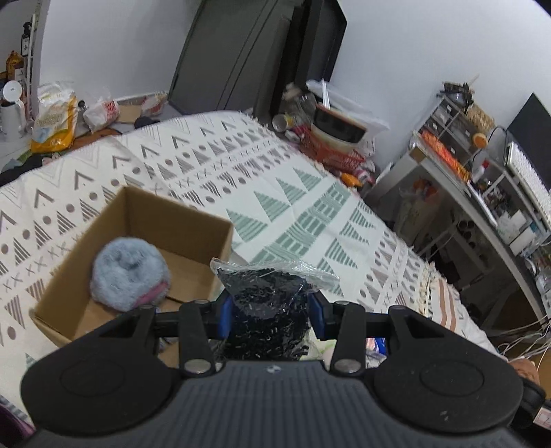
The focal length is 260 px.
Do you see a cluttered desk anywhere?
Answer:
yes
please estimate depth for the spot at pixel (272,317)
Answer:
12.6 centimetres
For this image, determine the depth of the spot at pixel (265,68).
Answer:
70.7 centimetres
Give a pixel on an open cardboard box, and its distance along the optical axis in centimetres.
Answer:
(178,222), 30.6 centimetres
